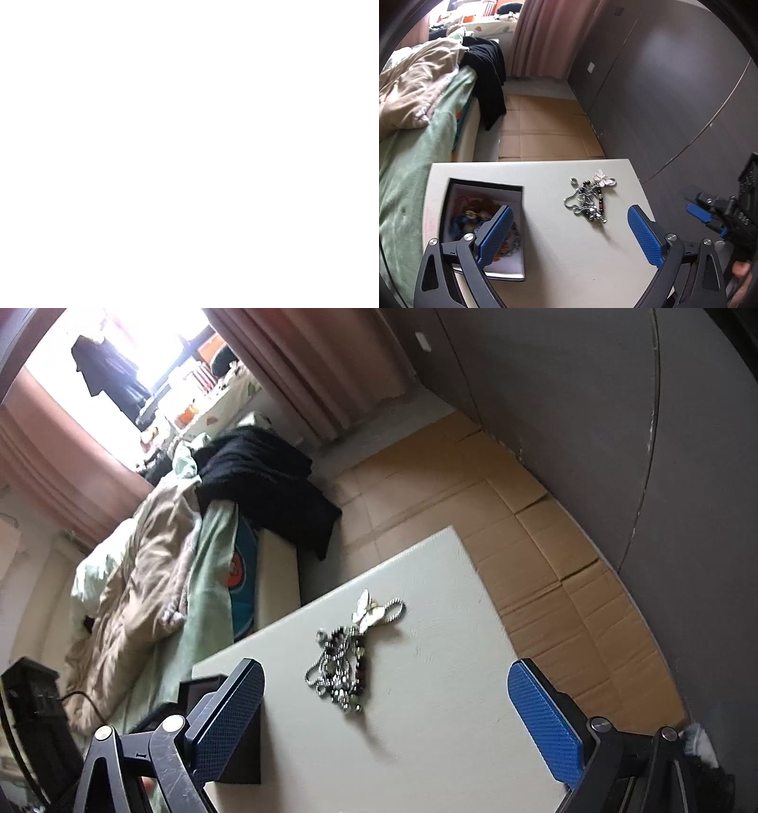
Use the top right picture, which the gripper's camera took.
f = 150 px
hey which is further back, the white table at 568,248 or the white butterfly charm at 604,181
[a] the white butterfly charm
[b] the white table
a
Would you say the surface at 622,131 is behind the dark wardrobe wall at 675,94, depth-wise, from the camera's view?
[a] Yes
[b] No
a
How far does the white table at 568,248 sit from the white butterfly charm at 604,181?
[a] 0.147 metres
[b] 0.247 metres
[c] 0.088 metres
a
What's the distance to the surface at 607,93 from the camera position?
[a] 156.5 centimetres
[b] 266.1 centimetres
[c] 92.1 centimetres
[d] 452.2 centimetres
c
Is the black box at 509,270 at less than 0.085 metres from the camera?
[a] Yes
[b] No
b
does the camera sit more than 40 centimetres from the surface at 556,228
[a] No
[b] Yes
a
